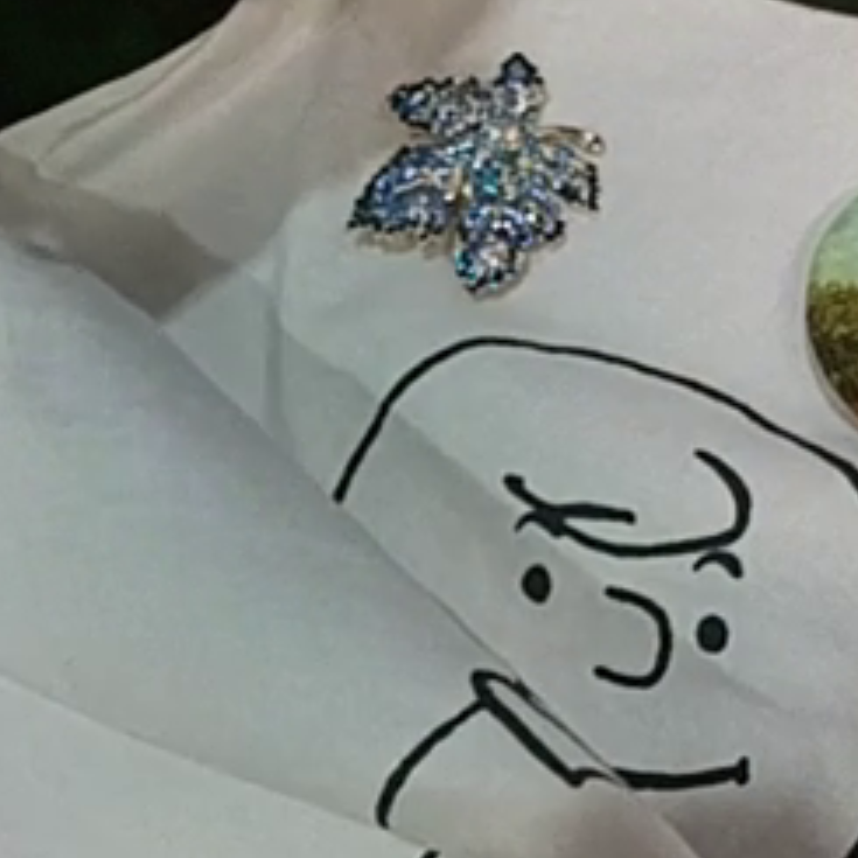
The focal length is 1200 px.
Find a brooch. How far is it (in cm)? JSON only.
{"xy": [485, 183], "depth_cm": 18.9}
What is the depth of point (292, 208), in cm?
20.4
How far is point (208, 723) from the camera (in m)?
0.151
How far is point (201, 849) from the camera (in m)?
0.175
